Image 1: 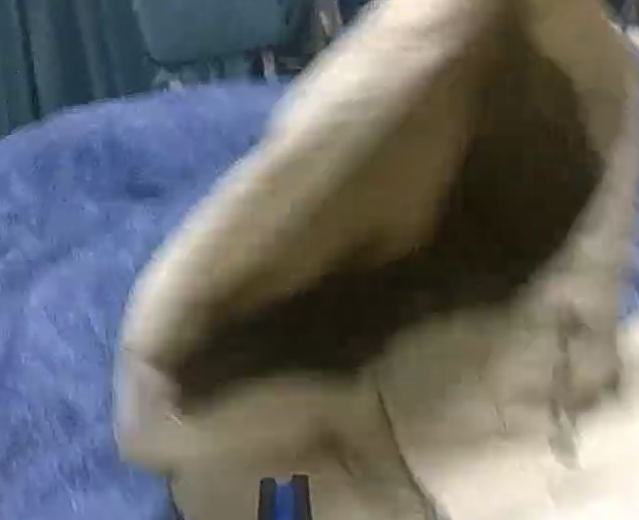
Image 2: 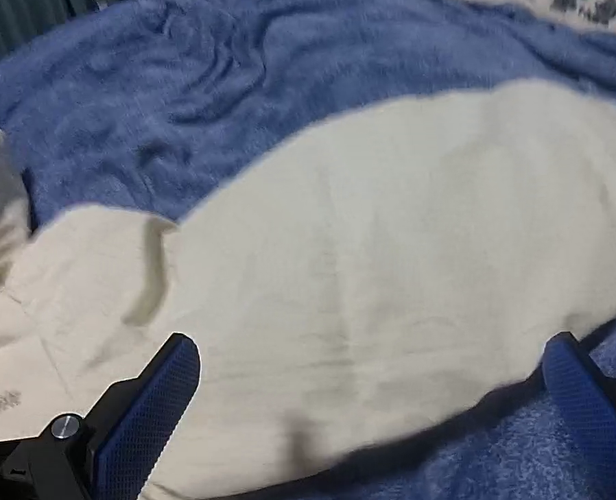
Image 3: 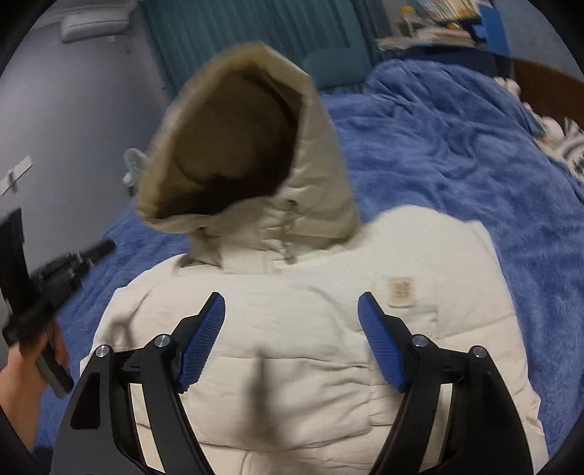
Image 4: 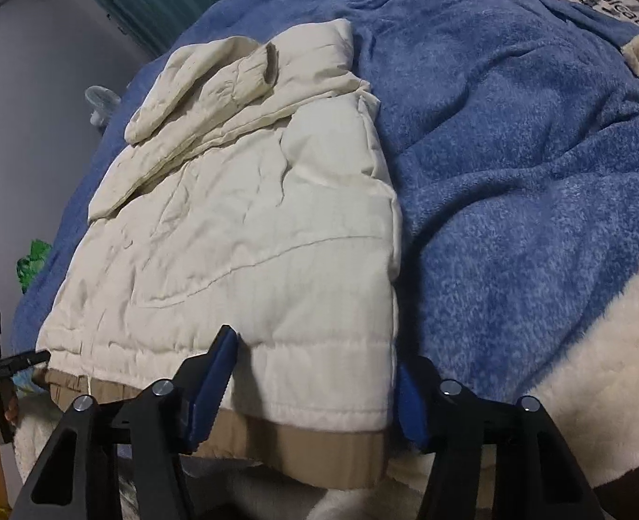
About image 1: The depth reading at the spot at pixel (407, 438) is 24.4 cm.
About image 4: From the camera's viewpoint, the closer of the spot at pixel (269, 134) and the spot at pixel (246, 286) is the spot at pixel (246, 286).
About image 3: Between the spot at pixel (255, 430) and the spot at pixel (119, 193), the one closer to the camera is the spot at pixel (255, 430).
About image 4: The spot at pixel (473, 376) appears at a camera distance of 9.9 cm.
